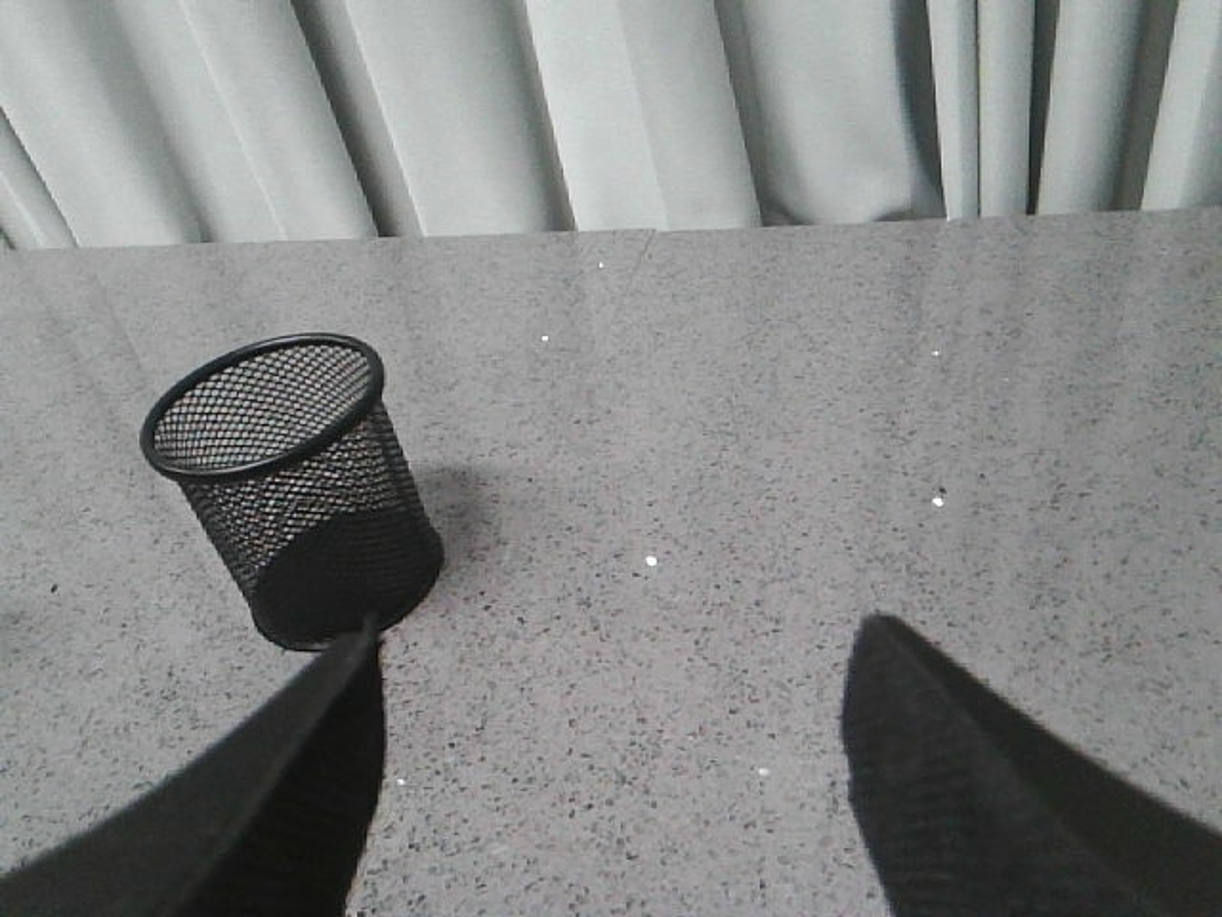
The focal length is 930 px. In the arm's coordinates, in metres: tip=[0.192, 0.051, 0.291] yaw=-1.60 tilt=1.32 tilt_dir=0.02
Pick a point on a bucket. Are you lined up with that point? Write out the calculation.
Bucket: pixel (296, 488)
Where the gripper would land, going straight down: below the image
Gap right in the image ≈ -0.132 m
Gap up in the image ≈ 0.187 m
Image right, in the arm's axes = (cos(yaw), sin(yaw)) = (cos(-1.60), sin(-1.60)) = (-0.029, -1.000)
Image up, in the arm's axes = (-sin(yaw), cos(yaw)) = (1.000, -0.029)
Move = gap right × image right + gap up × image up = -0.132 × (-0.029, -1.000) + 0.187 × (1.000, -0.029) = (0.191, 0.127) m
Target = tip + move = (0.192, 0.051) + (0.191, 0.127) = (0.383, 0.178) m
Length of the move = √(0.191² + 0.127²) = 0.229 m
Lined up (within 0.02 m)? 0.229 ≥ 0.02, so no
